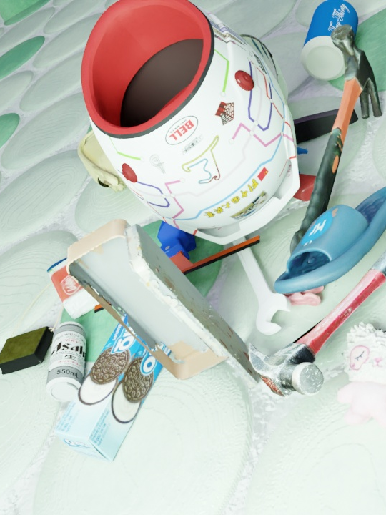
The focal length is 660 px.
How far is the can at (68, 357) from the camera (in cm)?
84.7
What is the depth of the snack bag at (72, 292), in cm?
96.4
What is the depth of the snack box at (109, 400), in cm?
77.4
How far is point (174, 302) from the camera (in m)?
0.623
